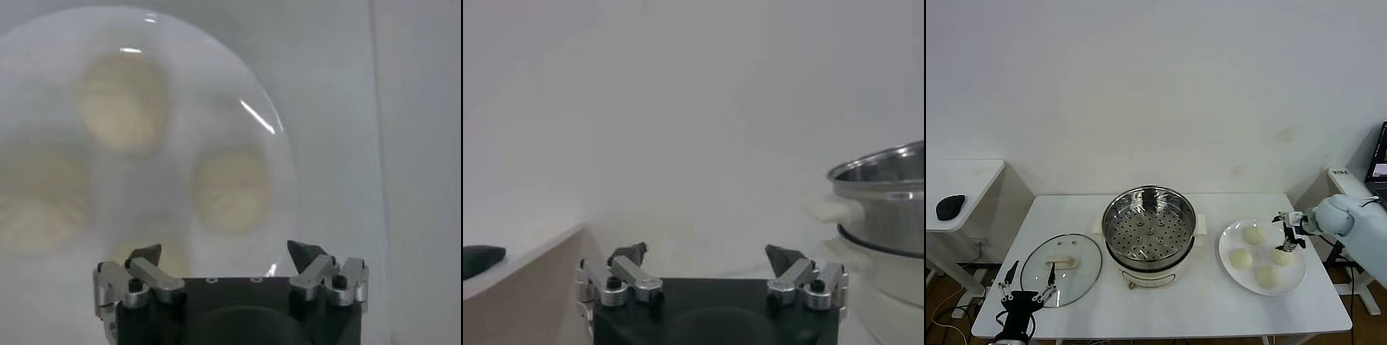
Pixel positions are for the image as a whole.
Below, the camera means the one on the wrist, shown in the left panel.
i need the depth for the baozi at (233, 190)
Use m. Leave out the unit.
0.318
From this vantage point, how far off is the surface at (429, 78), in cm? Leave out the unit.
41.6
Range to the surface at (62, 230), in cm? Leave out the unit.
24.4
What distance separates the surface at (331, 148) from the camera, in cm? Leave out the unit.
39.1
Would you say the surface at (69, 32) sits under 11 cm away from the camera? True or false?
false
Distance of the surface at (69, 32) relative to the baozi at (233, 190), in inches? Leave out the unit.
7.8
